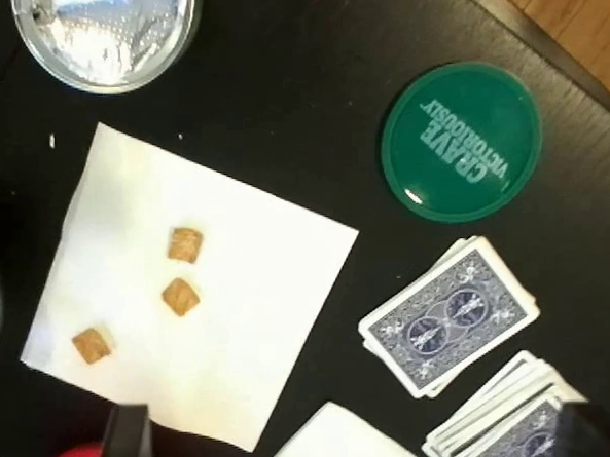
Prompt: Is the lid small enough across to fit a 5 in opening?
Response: Yes.

